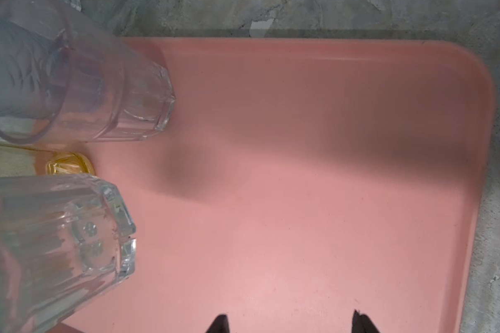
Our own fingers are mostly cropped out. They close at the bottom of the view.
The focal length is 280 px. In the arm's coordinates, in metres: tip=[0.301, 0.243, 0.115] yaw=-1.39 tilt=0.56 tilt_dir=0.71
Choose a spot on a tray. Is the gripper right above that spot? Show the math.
Tray: pixel (301, 195)
Spot straight below the gripper: (331, 249)
Error right in the image ≈ -0.022 m
Error up in the image ≈ 0.036 m
Image right, in the arm's axes = (cos(yaw), sin(yaw)) = (cos(-1.39), sin(-1.39)) = (0.180, -0.984)
Image up, in the arm's axes = (-sin(yaw), cos(yaw)) = (0.984, 0.180)
Move = error right × image right + error up × image up = -0.022 × (0.180, -0.984) + 0.036 × (0.984, 0.180) = (0.031, 0.028) m
New position = tip + move = (0.301, 0.243) + (0.031, 0.028) = (0.332, 0.271) m
Length of the move = √(0.031² + 0.028²) = 0.042 m
Lined up (within 0.02 m)? 0.042 ≥ 0.02, so no
